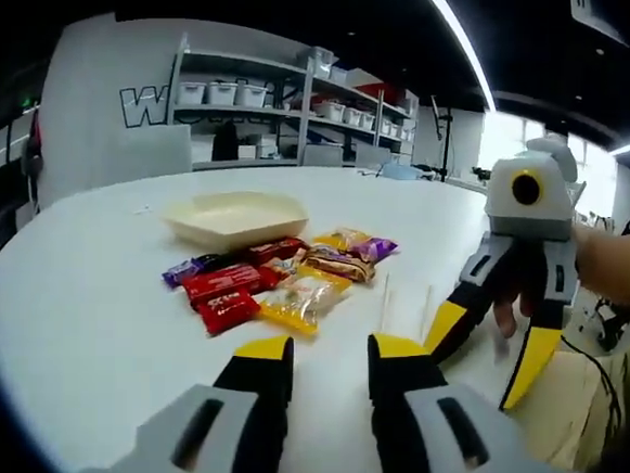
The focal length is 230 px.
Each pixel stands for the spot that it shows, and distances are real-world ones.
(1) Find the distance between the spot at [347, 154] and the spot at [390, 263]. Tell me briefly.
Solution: Approximately 3399 mm.
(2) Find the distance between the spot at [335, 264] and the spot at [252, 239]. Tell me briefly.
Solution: Approximately 94 mm.
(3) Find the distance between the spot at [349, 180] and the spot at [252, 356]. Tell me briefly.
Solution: Approximately 909 mm.
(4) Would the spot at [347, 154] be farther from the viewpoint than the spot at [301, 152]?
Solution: Yes.
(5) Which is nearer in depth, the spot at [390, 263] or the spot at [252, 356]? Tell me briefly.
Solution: The spot at [252, 356], by the look of it.
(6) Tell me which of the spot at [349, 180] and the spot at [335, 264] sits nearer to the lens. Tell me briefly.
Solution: Closer: the spot at [335, 264]
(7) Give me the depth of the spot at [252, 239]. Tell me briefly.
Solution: Roughly 244 mm.
